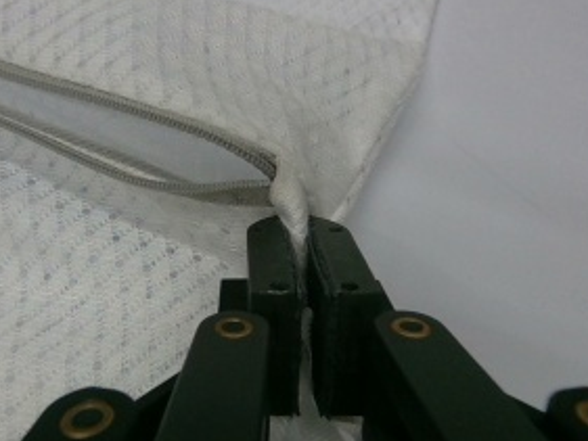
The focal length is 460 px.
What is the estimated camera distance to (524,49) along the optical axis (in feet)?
0.635

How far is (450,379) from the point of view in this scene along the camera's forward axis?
0.195ft

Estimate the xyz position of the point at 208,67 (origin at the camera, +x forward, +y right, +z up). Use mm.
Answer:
(167, -32, 57)

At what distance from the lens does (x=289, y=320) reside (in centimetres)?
7.6

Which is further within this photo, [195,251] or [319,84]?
[319,84]

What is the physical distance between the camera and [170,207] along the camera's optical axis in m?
0.139

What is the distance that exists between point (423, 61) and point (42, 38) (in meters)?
0.145

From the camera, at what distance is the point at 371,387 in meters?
0.075

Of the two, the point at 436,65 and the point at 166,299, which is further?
the point at 436,65

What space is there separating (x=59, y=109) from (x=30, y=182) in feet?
0.100

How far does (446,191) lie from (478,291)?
34 millimetres

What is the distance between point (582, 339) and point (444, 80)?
10.0 centimetres

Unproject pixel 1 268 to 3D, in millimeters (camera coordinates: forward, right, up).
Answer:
(128, -88, -14)

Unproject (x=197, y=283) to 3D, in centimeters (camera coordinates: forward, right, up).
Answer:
(12.9, -2.8, -1.8)

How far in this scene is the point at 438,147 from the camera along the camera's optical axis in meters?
0.163

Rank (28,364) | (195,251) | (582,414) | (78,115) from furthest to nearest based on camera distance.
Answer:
(78,115) → (195,251) → (28,364) → (582,414)

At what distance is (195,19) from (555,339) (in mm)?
164

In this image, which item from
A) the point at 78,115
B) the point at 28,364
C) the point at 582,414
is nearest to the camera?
the point at 582,414

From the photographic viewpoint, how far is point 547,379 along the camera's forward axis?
0.133 metres

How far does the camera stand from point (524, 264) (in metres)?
0.148

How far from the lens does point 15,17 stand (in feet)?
0.538

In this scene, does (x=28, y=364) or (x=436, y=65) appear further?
(x=436, y=65)

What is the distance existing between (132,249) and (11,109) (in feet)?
0.258
